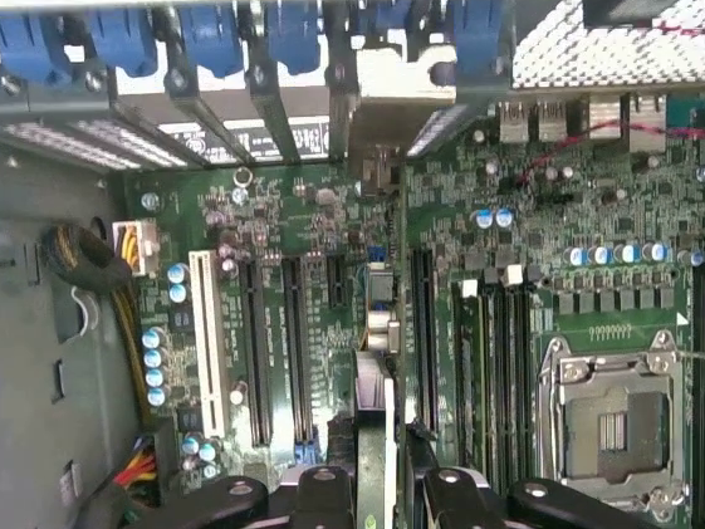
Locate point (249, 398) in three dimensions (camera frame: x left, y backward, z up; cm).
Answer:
(5.0, -23.6, -6.5)

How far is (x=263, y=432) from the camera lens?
0.237 meters

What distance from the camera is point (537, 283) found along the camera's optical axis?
0.243m

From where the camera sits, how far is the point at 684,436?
25.0cm

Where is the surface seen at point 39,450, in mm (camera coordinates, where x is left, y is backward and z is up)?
(106, -163, -63)

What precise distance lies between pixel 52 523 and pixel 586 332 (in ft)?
0.791

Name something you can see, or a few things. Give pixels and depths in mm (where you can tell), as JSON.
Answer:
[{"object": "gpu", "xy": [376, 403]}, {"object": "CPU socket", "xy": [613, 417], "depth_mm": 246}, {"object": "motherboard", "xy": [582, 228], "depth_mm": 243}]

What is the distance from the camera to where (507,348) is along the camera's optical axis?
0.794 feet

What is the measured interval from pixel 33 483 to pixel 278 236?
0.135m

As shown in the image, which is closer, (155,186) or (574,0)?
(574,0)

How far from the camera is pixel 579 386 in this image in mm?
243

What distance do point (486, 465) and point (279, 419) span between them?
4.19 inches

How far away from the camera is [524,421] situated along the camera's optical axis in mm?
244

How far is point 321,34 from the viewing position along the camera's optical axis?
0.121 m

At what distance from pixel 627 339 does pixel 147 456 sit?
236mm

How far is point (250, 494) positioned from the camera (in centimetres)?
9.6

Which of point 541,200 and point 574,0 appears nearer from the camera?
point 574,0

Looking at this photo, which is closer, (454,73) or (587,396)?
(454,73)
